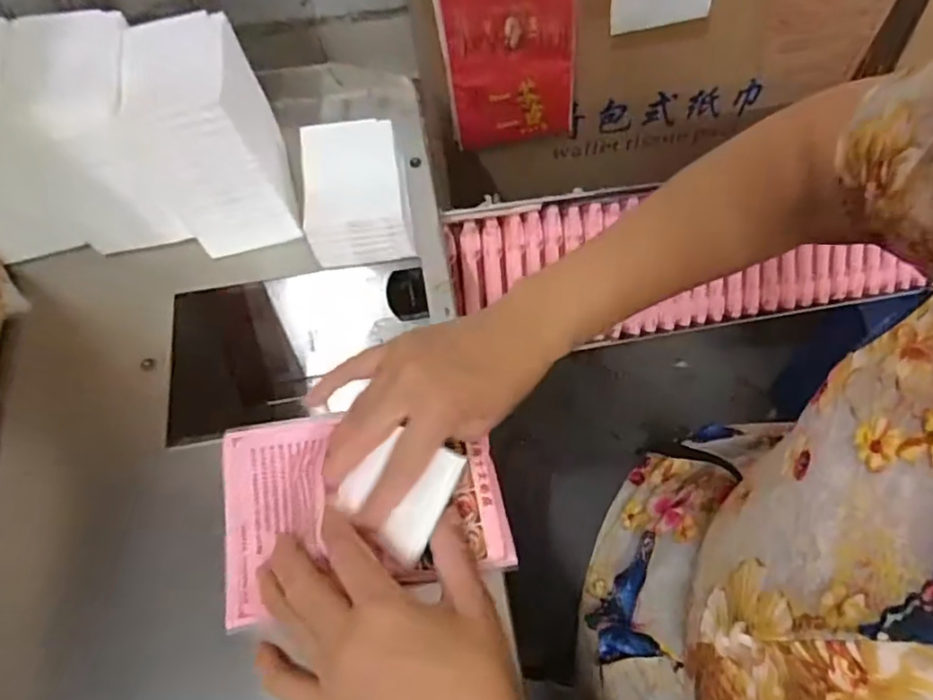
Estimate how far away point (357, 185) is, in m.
0.431
